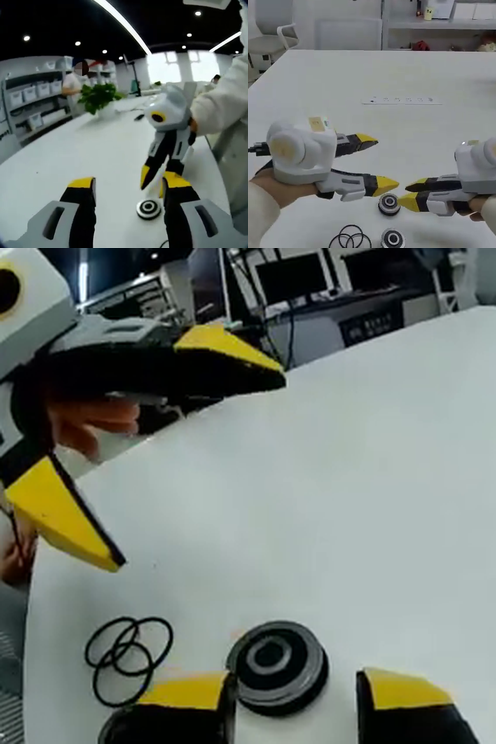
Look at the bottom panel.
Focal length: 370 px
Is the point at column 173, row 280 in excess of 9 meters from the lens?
Nope
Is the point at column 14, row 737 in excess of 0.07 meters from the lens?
Yep
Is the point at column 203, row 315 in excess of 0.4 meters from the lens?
Yep
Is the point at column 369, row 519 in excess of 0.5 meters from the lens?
Nope
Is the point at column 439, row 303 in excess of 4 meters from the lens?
Nope
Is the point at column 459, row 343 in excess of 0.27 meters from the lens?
Yep
